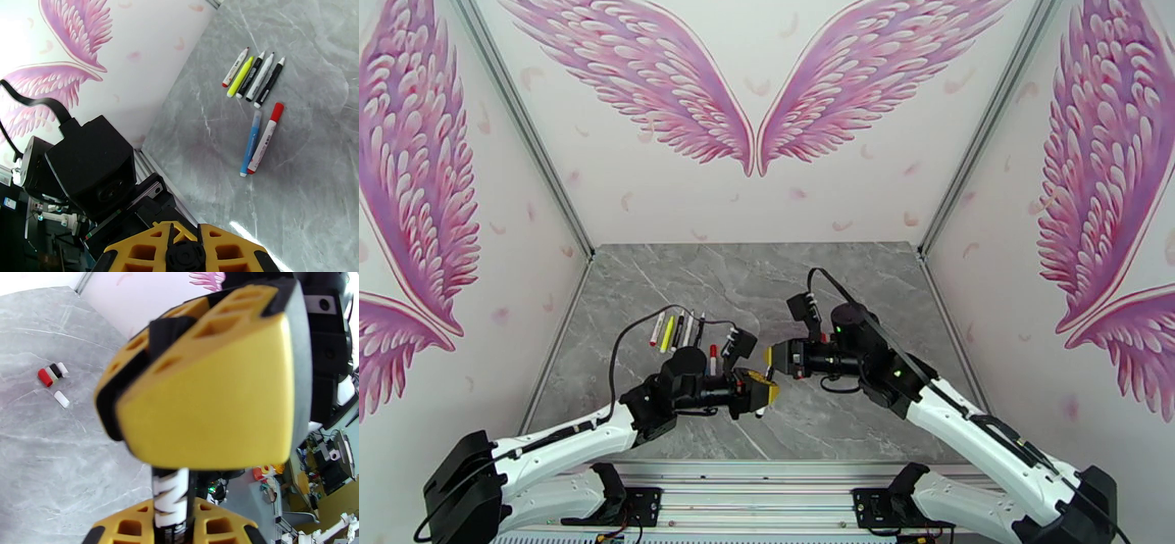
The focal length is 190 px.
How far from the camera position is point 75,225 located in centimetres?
105.0

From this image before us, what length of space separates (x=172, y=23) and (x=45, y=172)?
689mm

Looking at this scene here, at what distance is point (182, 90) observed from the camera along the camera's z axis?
1.997 feet

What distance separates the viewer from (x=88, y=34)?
1.680ft

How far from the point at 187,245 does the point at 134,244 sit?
0.022m

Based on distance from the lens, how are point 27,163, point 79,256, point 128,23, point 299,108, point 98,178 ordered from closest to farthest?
point 98,178 < point 27,163 < point 299,108 < point 128,23 < point 79,256

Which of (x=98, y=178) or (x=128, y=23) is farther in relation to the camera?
(x=128, y=23)

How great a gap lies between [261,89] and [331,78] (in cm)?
16.4

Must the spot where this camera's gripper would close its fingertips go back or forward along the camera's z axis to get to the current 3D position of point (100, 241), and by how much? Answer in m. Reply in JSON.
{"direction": "forward", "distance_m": 0.029}

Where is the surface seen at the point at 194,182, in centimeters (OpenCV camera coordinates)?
(2.4, 10.9, 44.1)

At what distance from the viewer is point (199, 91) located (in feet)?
1.774

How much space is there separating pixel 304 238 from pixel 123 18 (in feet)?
2.565

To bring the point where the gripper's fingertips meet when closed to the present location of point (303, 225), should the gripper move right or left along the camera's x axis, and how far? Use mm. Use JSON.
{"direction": "right", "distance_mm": 187}

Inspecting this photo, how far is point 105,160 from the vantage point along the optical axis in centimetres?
8.3

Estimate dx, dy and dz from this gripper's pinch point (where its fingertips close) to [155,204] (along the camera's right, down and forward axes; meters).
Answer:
(-0.026, 0.005, 0.056)

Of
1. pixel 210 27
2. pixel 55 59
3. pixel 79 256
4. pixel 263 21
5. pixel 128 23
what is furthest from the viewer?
pixel 79 256

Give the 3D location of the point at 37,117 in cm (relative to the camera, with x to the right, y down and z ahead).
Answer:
(-52.4, -7.1, 51.3)

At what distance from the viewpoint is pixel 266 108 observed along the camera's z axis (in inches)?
14.10

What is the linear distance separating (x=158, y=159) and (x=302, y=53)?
1.641ft

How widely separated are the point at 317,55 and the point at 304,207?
11.71 inches

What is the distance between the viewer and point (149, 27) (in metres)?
0.601

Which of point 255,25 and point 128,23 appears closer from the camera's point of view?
point 255,25

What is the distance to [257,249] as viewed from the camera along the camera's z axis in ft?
0.196

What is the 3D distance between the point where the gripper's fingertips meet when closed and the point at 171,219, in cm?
4.9

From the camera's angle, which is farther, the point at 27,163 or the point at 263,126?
the point at 263,126

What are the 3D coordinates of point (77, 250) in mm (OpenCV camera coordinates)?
(-1655, 1770, 2148)

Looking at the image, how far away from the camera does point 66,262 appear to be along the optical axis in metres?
1.823
